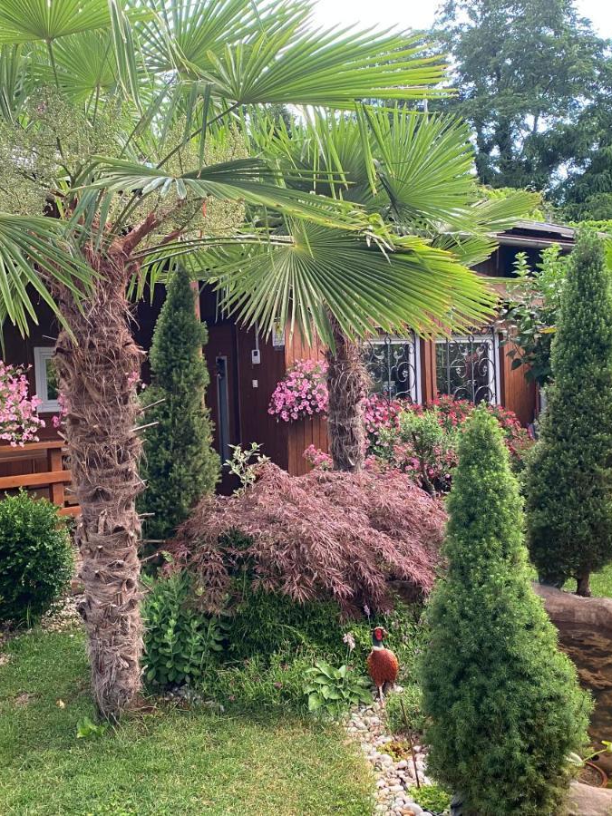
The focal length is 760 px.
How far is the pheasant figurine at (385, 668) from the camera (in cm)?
376.0
